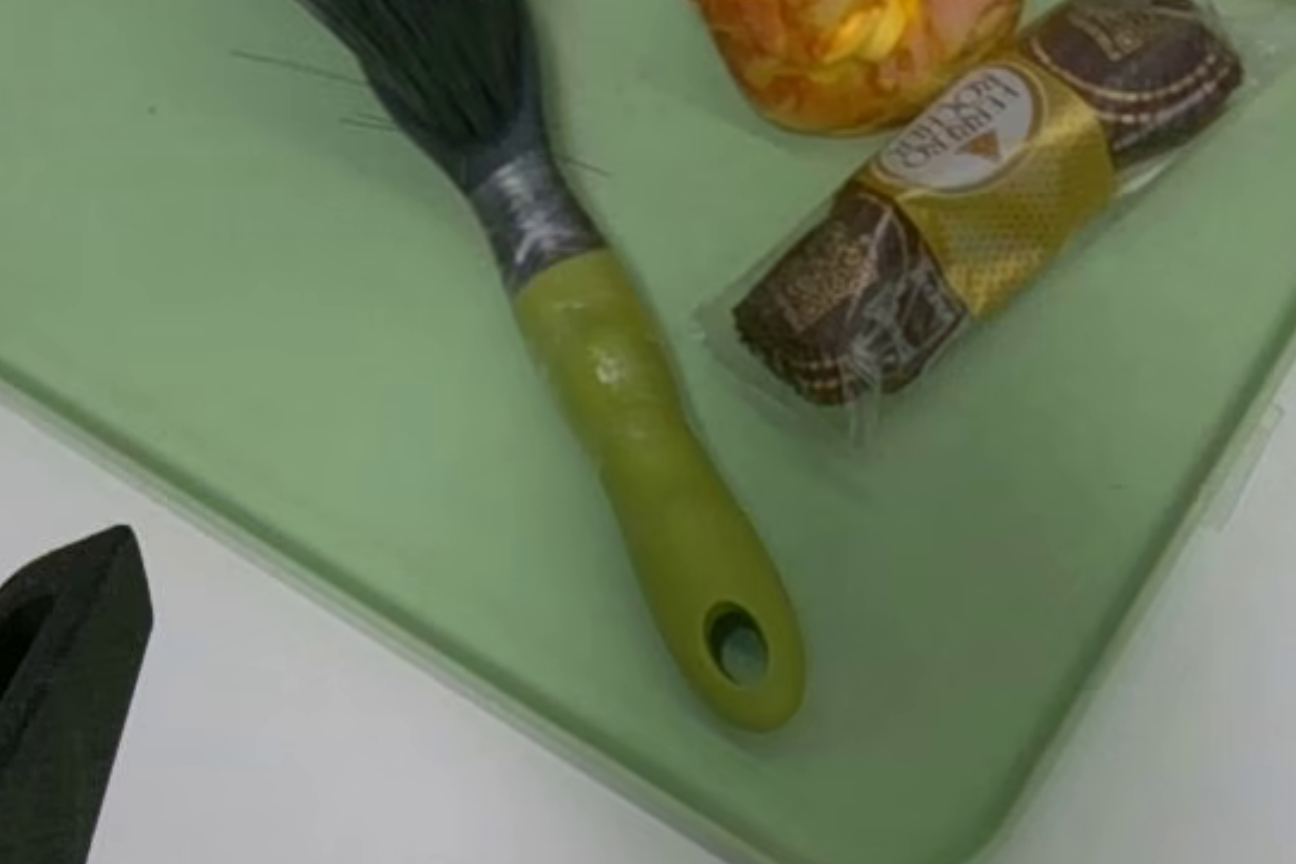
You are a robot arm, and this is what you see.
### Sanity check: how long is the chocolate snack @ 963,206 really? I need it in centimetres. Round it.
11

### I need the width of the chocolate snack @ 963,206. I need it in centimetres. Round it.
4

### Measure the straight-line distance from the chocolate snack @ 963,206 to the tray @ 103,187. I need it in centimetres. Round it.
23

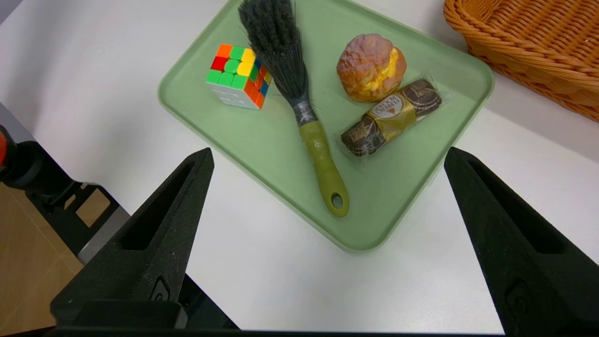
### Measure the straight-line distance from the chocolate snack @ 414,101 to the green tray @ 254,136. I need it in centimetres. Round it.
20

